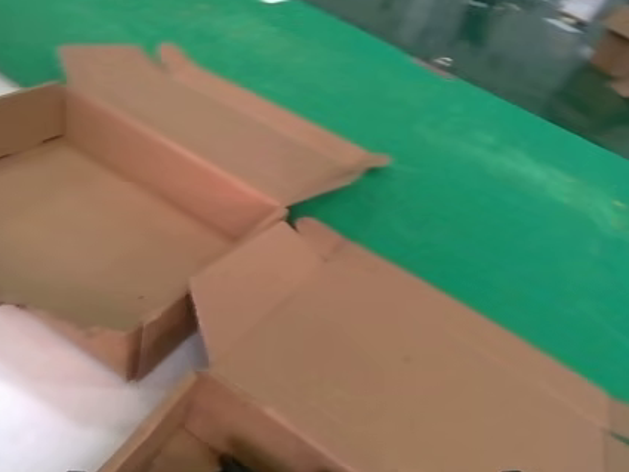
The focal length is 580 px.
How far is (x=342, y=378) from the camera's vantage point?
35.2cm

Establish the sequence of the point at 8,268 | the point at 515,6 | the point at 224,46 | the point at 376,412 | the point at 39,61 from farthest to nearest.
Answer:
the point at 515,6
the point at 224,46
the point at 39,61
the point at 8,268
the point at 376,412

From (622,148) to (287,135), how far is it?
251.7cm

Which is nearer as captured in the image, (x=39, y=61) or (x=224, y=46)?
(x=39, y=61)

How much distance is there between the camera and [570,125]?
9.104 feet

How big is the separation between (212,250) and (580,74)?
3.539m

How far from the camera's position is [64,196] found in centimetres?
46.3

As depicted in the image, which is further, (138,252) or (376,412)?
(138,252)

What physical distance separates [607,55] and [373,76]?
3.276 meters

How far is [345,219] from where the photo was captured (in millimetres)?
534

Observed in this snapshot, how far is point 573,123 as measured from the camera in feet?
9.202

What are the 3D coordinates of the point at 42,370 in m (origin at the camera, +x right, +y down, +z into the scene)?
(-0.166, 0.082, 0.337)

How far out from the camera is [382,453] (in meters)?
0.314

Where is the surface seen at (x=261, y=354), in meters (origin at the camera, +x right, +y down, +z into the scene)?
(-0.032, 0.070, 0.341)

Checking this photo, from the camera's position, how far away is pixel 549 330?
1.622 ft

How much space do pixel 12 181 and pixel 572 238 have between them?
1.778 ft

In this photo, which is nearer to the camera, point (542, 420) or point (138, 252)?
point (542, 420)

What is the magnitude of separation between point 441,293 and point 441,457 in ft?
0.559

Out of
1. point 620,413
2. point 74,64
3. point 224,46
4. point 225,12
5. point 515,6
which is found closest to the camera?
point 620,413

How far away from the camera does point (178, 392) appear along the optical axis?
294 mm

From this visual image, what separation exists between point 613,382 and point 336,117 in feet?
1.319

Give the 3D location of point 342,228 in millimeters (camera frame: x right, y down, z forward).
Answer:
(24, -6, 521)

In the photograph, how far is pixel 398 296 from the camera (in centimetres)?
45.3
